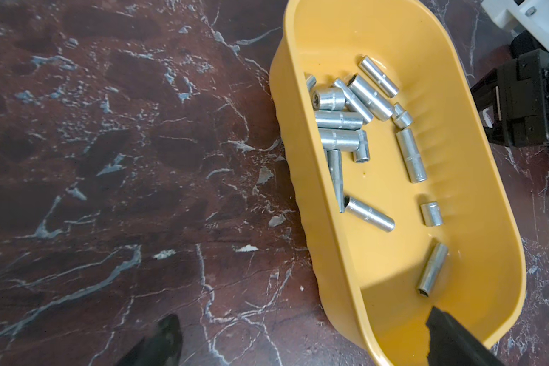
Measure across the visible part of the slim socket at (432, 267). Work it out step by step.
Actual size ≈ 4.8 cm
Edges: (421, 294), (443, 244)
Size in the image = sqrt((443 - 421)^2 + (294 - 244)^2) = 55 px
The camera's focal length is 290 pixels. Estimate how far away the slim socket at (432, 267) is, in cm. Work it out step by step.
Distance = focal length * actual size / size in the image = 290 * 4.8 / 55 = 25.3 cm
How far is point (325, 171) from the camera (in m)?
0.155
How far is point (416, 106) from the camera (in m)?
0.280
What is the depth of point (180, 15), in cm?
21.0
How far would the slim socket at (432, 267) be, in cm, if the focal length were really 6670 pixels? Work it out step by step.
Distance = focal length * actual size / size in the image = 6670 * 4.8 / 55 = 582.1 cm
